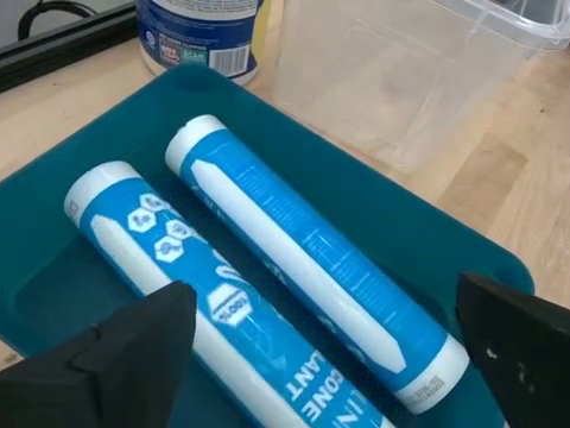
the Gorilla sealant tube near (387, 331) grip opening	1.8 in
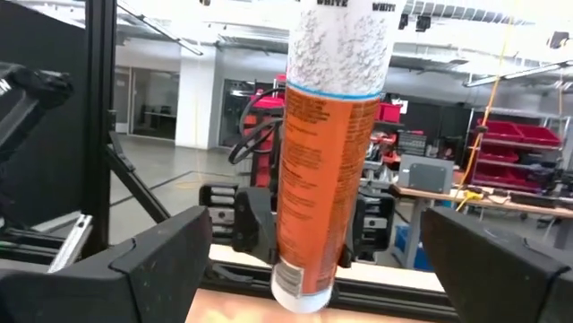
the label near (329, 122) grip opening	1.7 in
